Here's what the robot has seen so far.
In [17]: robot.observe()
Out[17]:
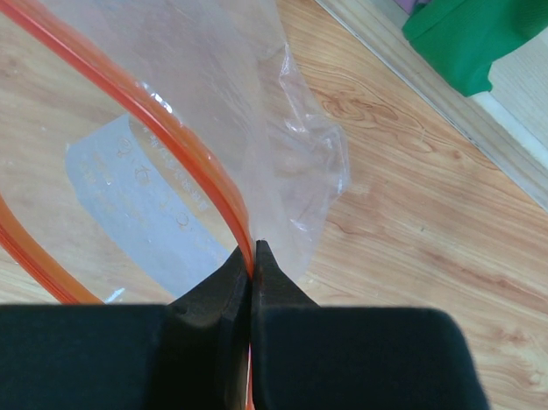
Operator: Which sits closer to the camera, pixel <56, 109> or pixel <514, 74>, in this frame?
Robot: Pixel <56, 109>.
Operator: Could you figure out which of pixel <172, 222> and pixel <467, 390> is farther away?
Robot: Pixel <172, 222>.
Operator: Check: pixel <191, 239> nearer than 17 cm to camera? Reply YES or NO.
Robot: NO.
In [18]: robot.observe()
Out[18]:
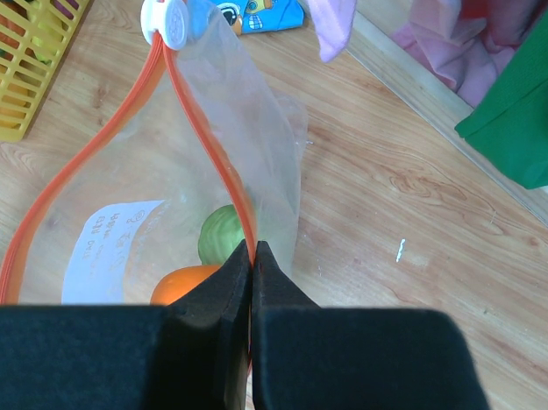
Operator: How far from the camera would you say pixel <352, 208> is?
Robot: Approximately 37.9 cm.
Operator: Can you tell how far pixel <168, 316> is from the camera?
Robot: Approximately 3.5 cm.
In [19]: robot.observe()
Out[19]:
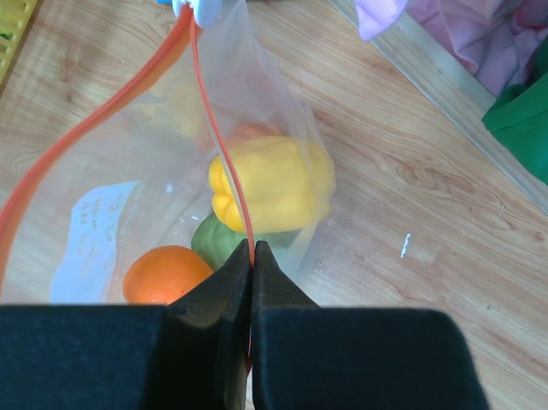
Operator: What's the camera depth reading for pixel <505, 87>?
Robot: Approximately 31.1 cm.
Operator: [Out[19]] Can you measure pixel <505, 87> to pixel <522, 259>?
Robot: Approximately 17.4 cm.
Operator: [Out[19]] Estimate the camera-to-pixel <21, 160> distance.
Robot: Approximately 35.9 cm.
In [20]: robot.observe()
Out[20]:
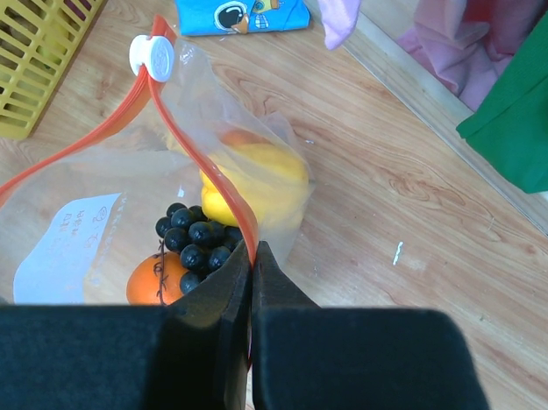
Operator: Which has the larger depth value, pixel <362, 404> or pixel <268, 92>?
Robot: Pixel <268, 92>.
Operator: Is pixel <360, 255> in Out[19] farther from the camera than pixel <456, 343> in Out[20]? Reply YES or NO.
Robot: YES.
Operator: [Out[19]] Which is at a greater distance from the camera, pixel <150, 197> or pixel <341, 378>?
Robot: Pixel <150, 197>.
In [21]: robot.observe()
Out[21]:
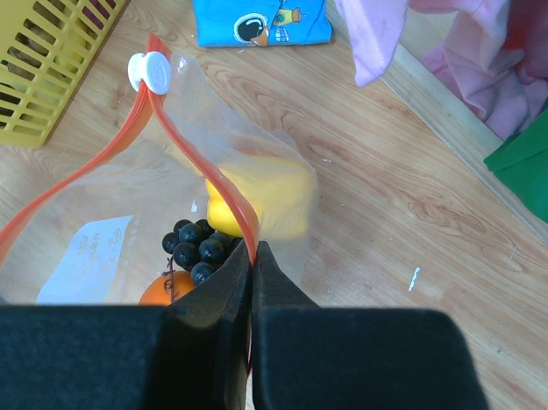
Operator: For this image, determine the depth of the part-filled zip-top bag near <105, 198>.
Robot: Approximately 40.3 cm.
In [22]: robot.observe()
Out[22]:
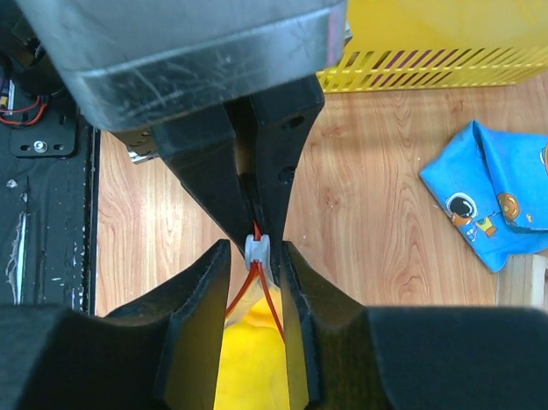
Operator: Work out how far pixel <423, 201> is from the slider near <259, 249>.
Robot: Approximately 34.4 cm.
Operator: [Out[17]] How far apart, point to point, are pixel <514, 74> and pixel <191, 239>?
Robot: Approximately 38.6 cm.
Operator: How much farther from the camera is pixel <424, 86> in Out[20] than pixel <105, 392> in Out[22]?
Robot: 28.6 cm.
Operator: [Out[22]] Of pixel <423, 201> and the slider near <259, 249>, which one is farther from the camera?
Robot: Pixel <423, 201>.
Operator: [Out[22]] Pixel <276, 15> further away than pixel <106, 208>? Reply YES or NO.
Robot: NO.
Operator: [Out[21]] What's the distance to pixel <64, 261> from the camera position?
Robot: Approximately 40.4 cm.
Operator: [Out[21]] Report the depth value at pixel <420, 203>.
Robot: Approximately 36.3 cm.
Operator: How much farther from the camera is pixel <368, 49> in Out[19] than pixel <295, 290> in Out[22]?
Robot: 25.5 cm.
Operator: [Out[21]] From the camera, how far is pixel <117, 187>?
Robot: Approximately 40.2 cm.
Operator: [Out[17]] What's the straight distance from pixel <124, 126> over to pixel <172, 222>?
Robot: Approximately 9.6 cm.
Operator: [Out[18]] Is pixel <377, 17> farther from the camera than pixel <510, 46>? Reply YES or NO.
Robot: YES.
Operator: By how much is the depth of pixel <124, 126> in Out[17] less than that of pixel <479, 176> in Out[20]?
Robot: 6.4 cm.
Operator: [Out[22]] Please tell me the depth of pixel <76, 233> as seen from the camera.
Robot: Approximately 37.5 cm.
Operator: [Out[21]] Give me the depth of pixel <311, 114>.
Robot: Approximately 38.3 cm.
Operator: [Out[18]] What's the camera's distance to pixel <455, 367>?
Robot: Approximately 3.0 cm.
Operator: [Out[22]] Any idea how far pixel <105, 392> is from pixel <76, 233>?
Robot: Approximately 38.7 cm.
